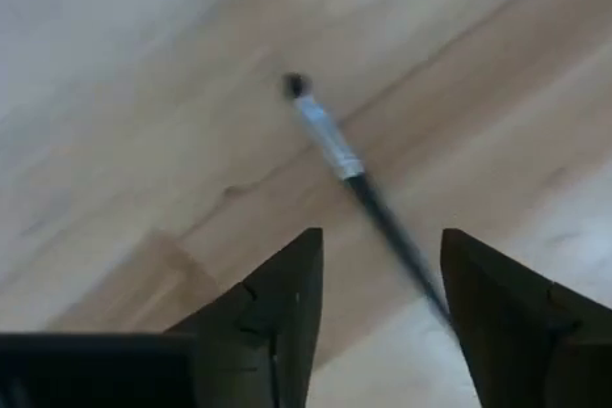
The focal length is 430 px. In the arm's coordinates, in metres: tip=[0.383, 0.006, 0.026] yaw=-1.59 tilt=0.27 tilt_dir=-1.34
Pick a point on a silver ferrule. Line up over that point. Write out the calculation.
Silver ferrule: at (327, 138)
Spot straight below the gripper: (349, 204)
Error right in the picture ≈ -0.007 m
Error up in the picture ≈ 0.024 m
Picture right, in the arm's axes = (cos(yaw), sin(yaw)) = (cos(-1.59), sin(-1.59)) = (-0.019, -1.000)
Picture up, in the arm's axes = (-sin(yaw), cos(yaw)) = (1.000, -0.019)
Move = error right × picture right + error up × picture up = -0.007 × (-0.019, -1.000) + 0.024 × (1.000, -0.019) = (0.024, 0.007) m
Target = tip + move = (0.383, 0.006) + (0.024, 0.007) = (0.407, 0.013) m
Length of the move = √(0.024² + 0.007²) = 0.025 m
Already lined up (within 0.02 m)? 0.025 ≥ 0.02, so no
